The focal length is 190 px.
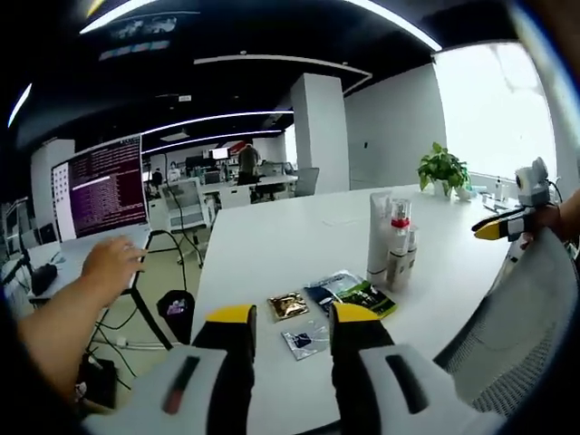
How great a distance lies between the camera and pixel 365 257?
455mm

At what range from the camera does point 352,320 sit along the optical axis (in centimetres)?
8.5

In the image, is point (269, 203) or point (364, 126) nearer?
point (269, 203)

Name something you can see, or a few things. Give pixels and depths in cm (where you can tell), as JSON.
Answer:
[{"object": "blown-out window", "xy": [494, 109]}, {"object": "smooth white table", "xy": [290, 245], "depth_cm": 57.5}]

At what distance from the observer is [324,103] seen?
2.87 metres

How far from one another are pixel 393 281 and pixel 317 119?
314.1cm

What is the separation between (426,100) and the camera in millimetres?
1931

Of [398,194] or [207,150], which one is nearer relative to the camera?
[398,194]

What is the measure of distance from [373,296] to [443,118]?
9.439 feet

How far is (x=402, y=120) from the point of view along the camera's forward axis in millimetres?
2488

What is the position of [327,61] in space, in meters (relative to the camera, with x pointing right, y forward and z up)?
(0.555, 2.293, 2.538)

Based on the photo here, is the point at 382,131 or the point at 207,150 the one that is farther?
the point at 207,150

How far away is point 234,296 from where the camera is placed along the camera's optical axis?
351 millimetres

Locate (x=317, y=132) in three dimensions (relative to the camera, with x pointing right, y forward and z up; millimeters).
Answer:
(403, 2943, 1412)

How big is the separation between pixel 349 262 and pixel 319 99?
10.582ft

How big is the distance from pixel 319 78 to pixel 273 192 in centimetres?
226.0

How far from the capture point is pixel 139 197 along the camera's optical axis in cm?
34.9

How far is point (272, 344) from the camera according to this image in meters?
0.24
